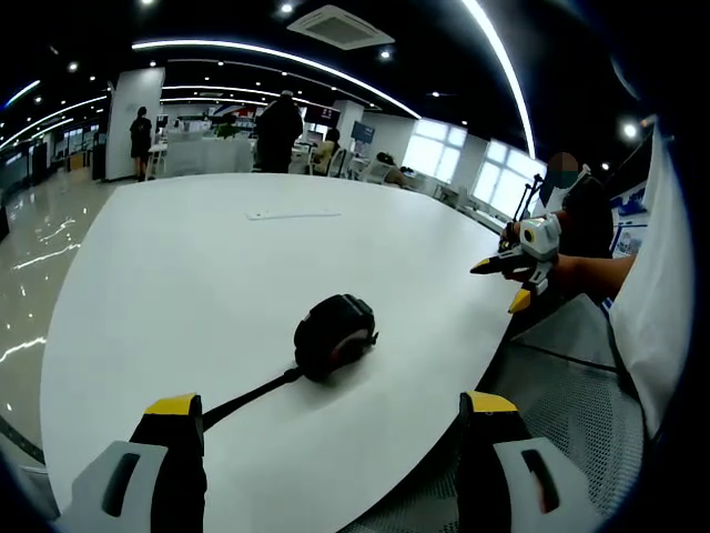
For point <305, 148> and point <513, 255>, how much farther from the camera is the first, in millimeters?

~3181 millimeters.

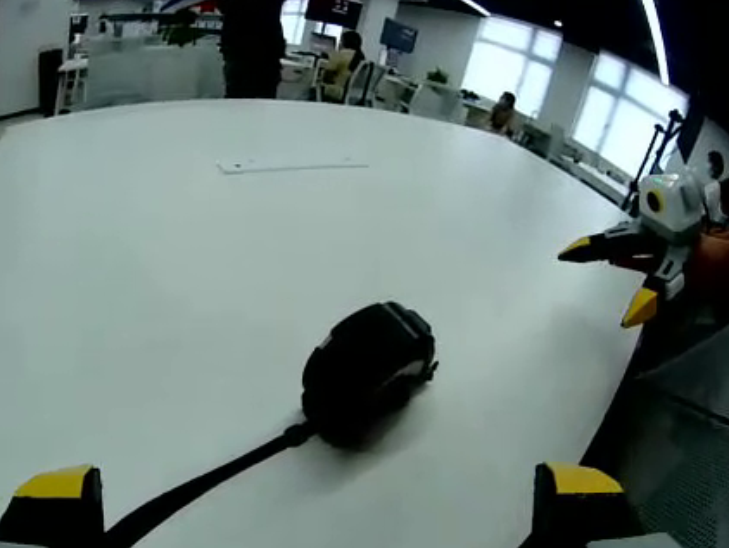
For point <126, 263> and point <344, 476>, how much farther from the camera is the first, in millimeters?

~98 millimeters.

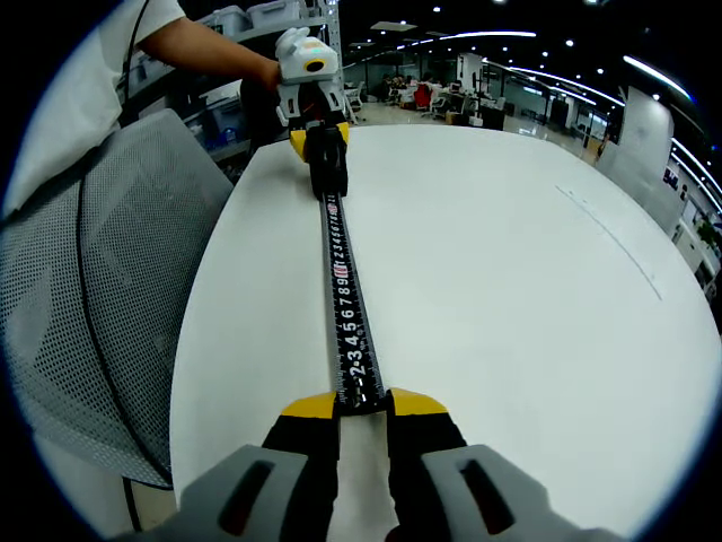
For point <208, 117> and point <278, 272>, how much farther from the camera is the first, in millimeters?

~664 millimeters.

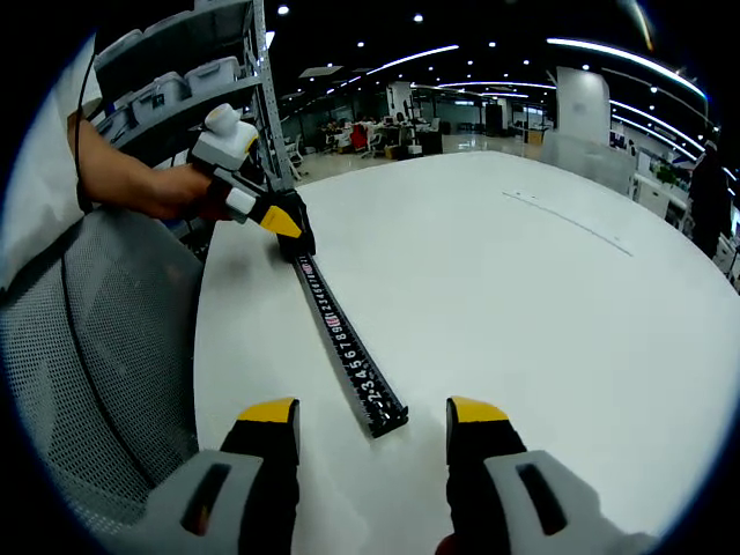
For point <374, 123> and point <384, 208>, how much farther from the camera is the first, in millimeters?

~4003 millimeters.

